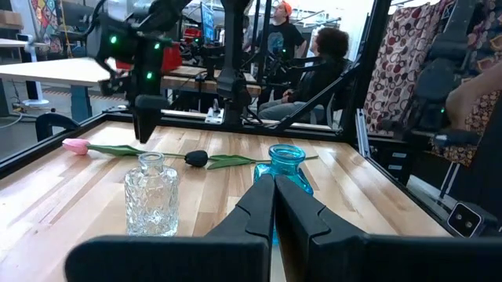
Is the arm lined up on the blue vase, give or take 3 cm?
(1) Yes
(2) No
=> 2
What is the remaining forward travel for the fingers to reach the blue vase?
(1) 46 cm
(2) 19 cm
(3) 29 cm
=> 2
